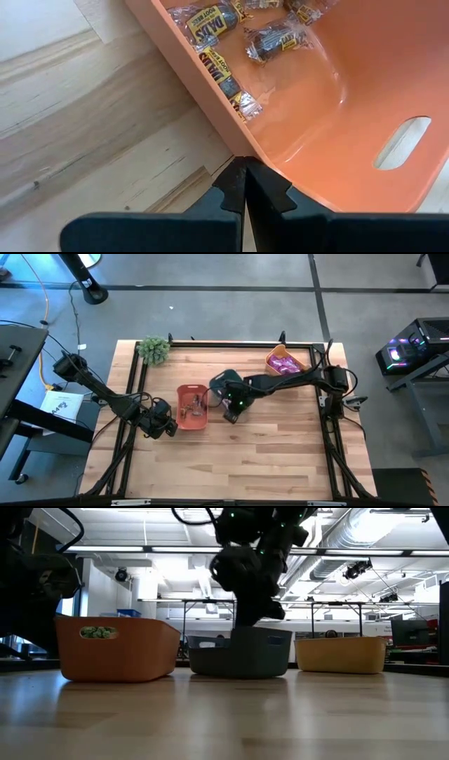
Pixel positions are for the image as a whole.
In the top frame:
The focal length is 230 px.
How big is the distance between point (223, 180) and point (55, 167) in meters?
0.094

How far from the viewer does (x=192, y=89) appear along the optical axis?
0.126 m

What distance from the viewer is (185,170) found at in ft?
0.461

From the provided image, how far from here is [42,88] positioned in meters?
0.116

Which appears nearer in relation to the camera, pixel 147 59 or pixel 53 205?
pixel 53 205

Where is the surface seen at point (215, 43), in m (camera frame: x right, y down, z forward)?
(-0.007, -0.056, 0.148)

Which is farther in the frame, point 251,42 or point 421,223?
point 251,42

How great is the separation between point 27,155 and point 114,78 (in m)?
0.058

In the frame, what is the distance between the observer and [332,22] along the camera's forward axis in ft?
0.591

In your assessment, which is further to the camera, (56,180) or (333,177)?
(333,177)

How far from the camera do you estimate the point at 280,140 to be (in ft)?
0.539

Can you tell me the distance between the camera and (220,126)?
125 millimetres

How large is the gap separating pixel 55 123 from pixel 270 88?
5.19 inches

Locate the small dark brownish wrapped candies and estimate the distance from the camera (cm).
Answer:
[270,40], 16.1 cm

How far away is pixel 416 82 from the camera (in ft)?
0.556

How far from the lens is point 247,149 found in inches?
4.25

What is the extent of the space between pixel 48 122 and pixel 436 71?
0.829 feet

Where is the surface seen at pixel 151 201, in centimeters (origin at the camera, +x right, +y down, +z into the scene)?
(-4.3, 4.3, 13.1)
